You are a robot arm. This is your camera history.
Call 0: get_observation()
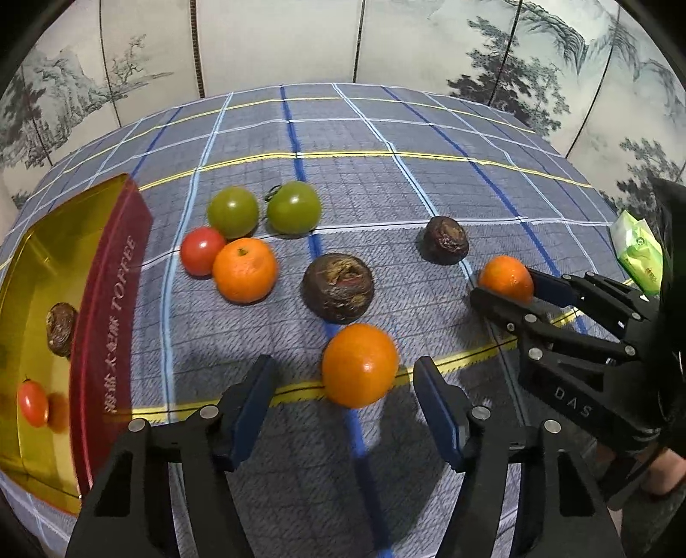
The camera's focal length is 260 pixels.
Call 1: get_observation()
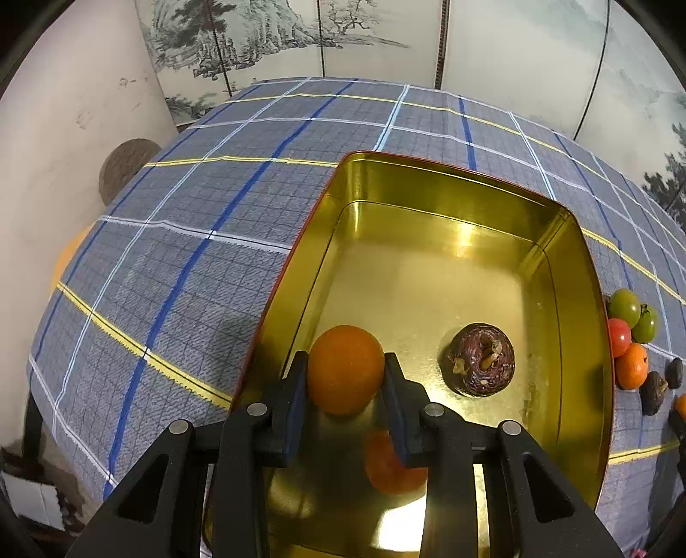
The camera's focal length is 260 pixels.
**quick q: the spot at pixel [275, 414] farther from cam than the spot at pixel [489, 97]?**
No.

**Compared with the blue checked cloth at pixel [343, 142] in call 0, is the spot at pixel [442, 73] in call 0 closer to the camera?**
No.

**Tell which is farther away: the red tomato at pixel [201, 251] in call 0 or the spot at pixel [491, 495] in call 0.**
The red tomato at pixel [201, 251] in call 0 is deeper.

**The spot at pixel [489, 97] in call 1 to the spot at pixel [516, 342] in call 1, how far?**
Roughly 812 millimetres.

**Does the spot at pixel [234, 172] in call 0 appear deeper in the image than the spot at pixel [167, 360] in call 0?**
Yes.

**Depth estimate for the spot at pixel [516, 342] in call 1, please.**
Close to 140 millimetres.

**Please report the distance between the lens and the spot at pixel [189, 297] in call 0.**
Approximately 145 millimetres.

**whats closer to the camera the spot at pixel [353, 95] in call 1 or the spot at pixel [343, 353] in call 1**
The spot at pixel [343, 353] in call 1 is closer.

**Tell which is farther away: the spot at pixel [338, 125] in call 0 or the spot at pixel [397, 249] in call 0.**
The spot at pixel [338, 125] in call 0 sits farther back.

